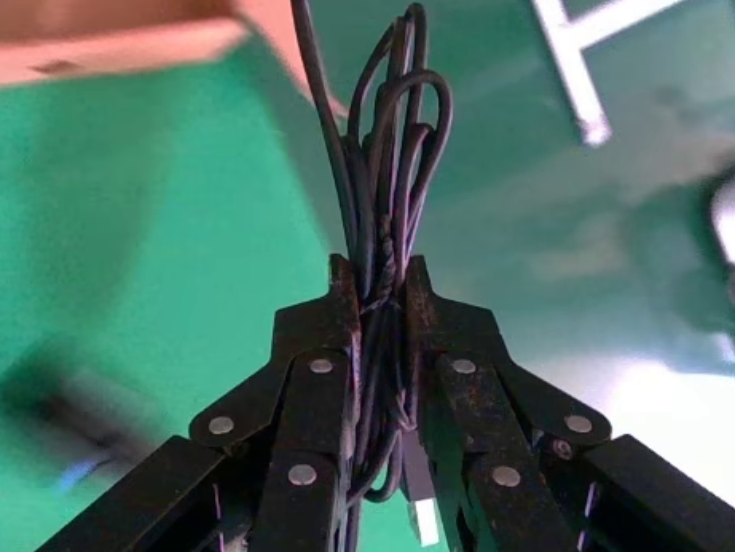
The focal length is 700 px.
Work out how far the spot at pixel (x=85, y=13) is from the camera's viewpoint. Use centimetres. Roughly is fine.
34 cm
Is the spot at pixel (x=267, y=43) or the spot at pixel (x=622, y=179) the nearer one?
the spot at pixel (x=267, y=43)
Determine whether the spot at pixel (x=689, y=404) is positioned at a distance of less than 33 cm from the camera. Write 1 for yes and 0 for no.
0
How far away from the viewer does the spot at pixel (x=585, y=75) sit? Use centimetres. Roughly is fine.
53 cm
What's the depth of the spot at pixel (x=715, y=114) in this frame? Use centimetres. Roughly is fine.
61 cm
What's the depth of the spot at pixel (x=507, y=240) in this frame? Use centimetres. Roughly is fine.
47 cm
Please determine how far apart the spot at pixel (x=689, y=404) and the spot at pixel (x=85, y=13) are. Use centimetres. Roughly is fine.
50 cm
